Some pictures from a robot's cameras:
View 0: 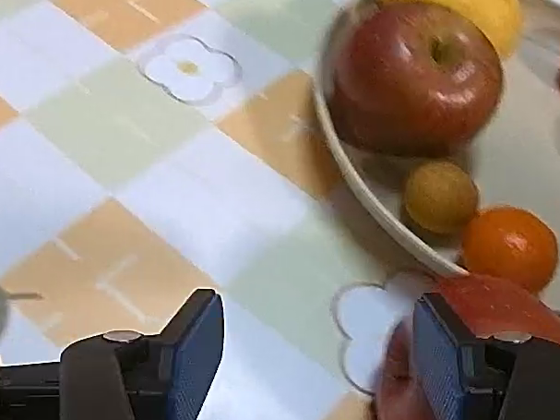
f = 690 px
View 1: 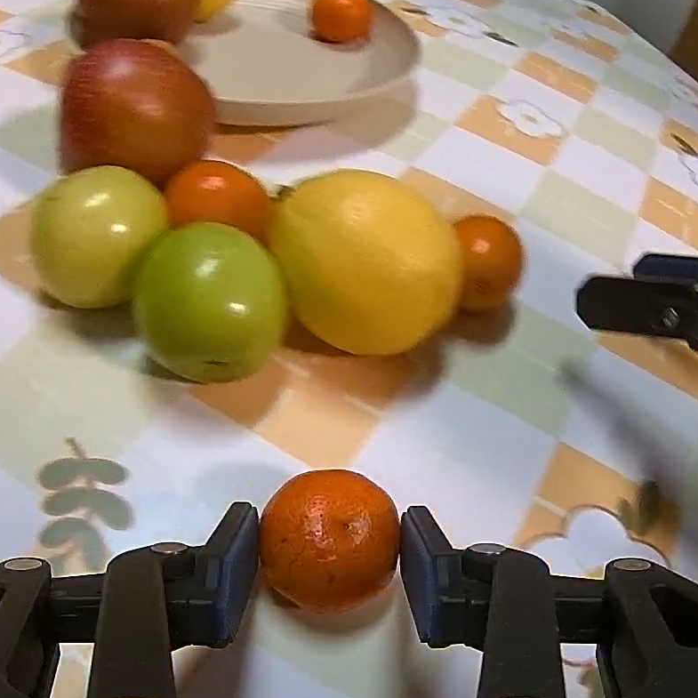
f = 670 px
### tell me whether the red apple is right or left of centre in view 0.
right

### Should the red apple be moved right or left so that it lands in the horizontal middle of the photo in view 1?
right

